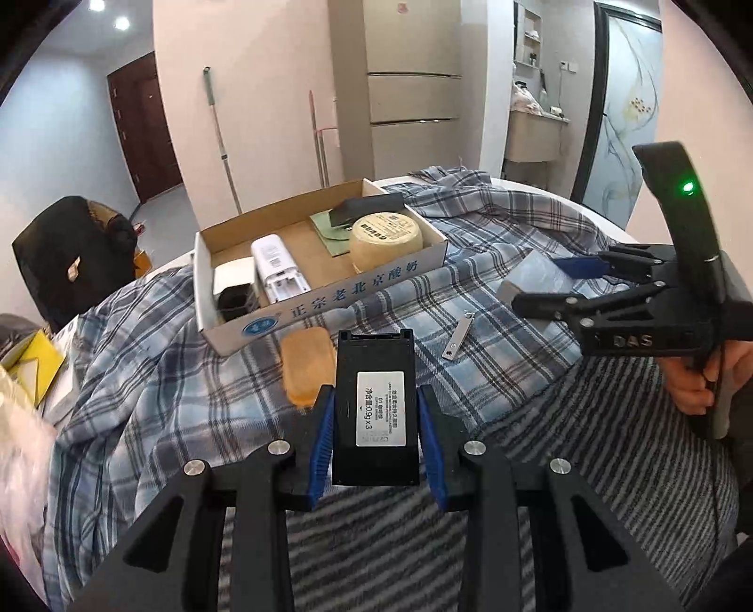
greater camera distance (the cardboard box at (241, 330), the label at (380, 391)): The cardboard box
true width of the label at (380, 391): 0.7 in
